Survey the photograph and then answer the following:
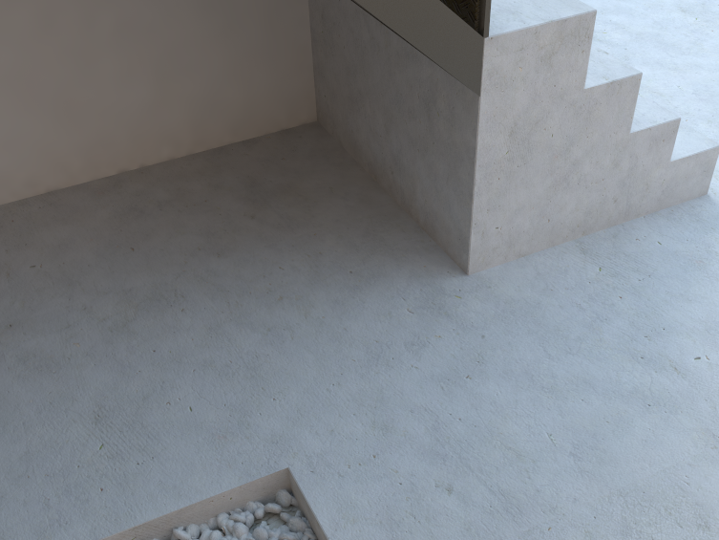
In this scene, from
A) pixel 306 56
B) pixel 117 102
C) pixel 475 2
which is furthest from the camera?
pixel 306 56

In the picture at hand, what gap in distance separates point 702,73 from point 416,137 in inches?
64.1

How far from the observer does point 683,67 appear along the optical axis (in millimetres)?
3686

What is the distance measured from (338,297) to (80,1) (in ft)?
4.20

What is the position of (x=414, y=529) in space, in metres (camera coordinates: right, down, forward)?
(0.13, 0.59, 1.86)

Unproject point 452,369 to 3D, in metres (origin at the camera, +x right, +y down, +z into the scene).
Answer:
(0.25, 0.27, 2.28)

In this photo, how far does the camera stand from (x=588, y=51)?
2341mm

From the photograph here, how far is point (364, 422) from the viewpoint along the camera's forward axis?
213cm

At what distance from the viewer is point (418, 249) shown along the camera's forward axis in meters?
2.72

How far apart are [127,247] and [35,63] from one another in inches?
26.2

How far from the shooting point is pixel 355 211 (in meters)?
2.91

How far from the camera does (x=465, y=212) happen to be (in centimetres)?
251

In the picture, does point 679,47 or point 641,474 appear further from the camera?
point 679,47

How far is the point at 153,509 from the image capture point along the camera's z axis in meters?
1.93

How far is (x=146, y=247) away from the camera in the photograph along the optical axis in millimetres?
2790

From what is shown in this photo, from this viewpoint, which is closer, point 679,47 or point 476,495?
point 476,495

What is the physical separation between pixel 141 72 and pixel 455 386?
162 cm

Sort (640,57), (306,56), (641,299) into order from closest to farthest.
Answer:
1. (641,299)
2. (306,56)
3. (640,57)

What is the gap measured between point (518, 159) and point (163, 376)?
1.16 metres

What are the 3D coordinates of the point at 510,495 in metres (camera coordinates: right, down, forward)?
(0.35, 0.53, 1.93)

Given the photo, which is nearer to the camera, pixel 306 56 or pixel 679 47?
pixel 306 56

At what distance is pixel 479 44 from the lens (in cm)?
217

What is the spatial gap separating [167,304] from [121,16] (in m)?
1.01
